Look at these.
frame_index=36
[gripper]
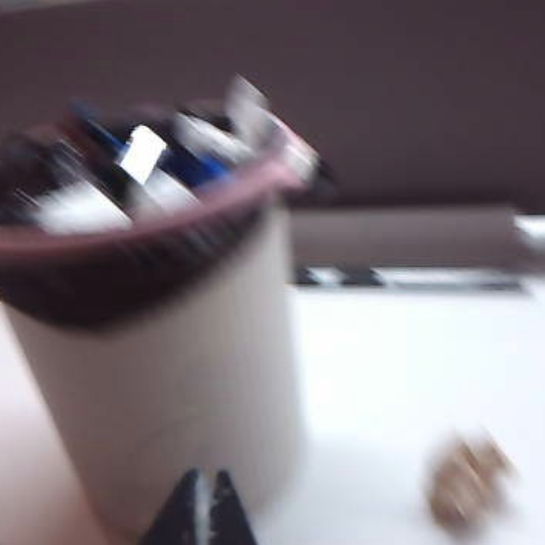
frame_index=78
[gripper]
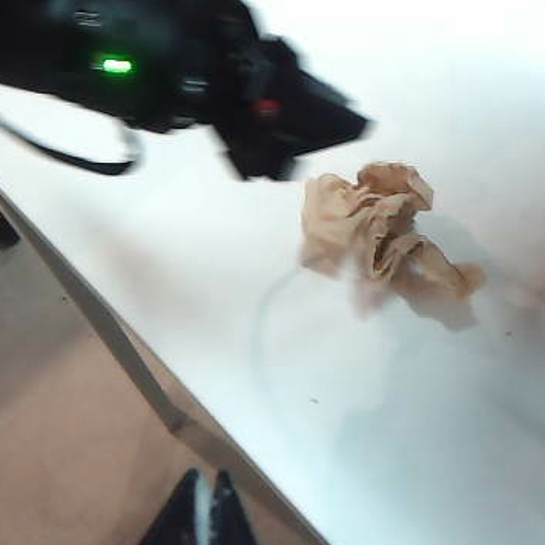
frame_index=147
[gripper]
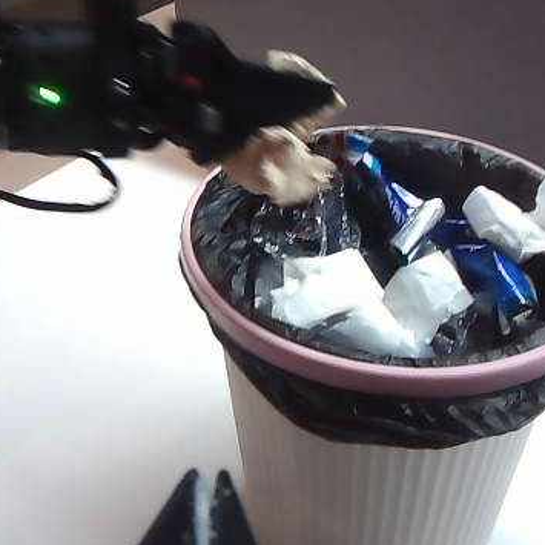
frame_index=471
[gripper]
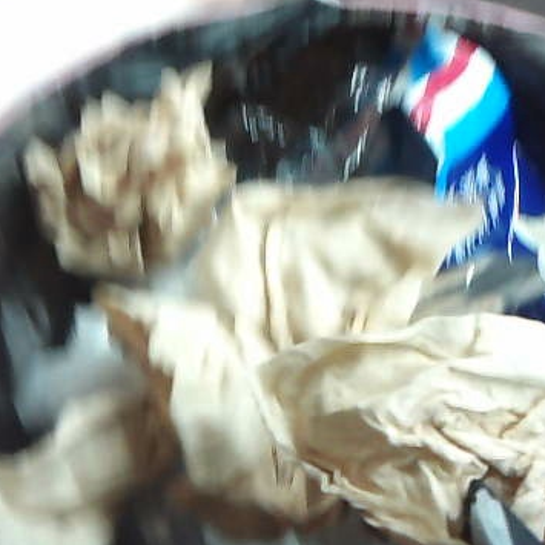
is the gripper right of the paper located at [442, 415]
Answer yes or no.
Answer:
no
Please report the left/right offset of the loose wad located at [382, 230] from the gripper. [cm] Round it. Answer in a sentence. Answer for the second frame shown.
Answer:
The left/right gap between the gripper fingers and the loose wad located at [382, 230] measures 7 centimetres right.
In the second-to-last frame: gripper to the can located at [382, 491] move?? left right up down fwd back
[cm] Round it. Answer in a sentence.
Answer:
The three-part move needed to put the fingertips on the can located at [382, 491] is 7 centimetres right, 26 centimetres down and 19 centimetres forward.
